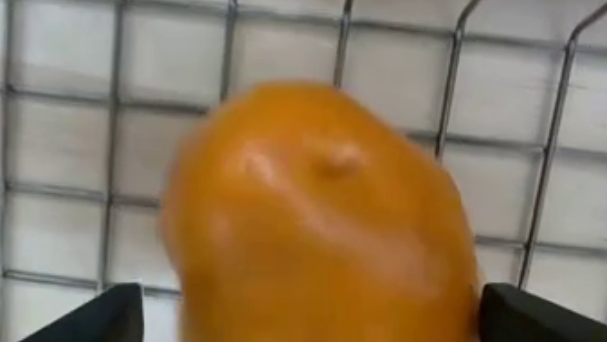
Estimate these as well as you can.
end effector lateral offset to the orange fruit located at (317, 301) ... 0.1 in left
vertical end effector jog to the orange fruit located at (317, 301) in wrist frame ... 0.2 in up
